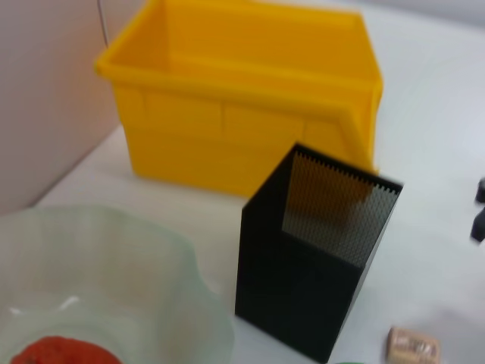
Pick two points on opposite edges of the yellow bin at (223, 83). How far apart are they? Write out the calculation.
Real size ≈ 23.1 cm
Edge pixels: (112, 83), (375, 112)
Apparent size = sqrt((375 - 112)^2 + (112 - 83)^2) = 265 px
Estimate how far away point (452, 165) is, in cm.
46.4
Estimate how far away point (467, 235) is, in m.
0.402
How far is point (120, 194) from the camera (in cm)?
42.1
